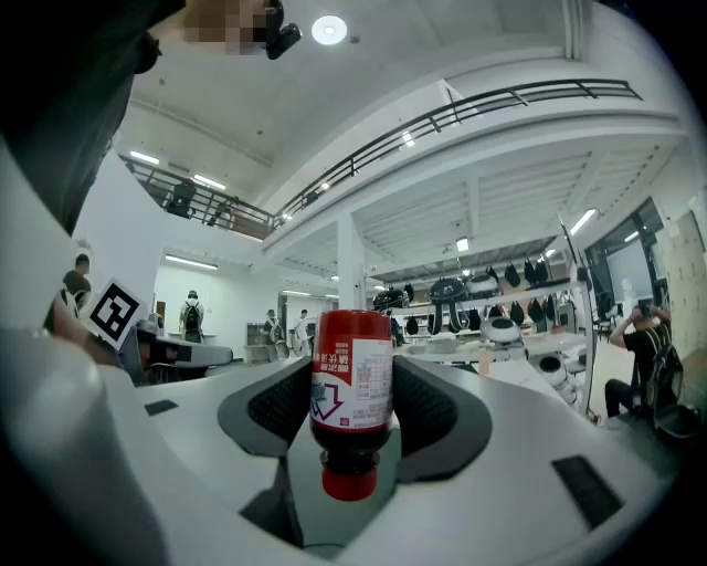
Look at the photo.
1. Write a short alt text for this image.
A gripper holds an upside-down bottle with a red cap in a bright, two-level workspace.
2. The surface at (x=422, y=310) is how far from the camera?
Maybe 1.4 metres.
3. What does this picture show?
It shows a wide-angle view of a gripper holding a bottle upside down in a large white room with people and equipment in the background.
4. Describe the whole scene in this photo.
A gripper with two dark, textured fingers holds an upside-down bottle with a red cap and a red and white label. Behind it is a large, bright indoor space with white walls, an upper level with a dark railing, and shelving with dark items hanging from it. Several people are around the room, and a black and white square marker is on the left.
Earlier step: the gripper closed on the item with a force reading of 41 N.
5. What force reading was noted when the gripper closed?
The force reading was 41 N.
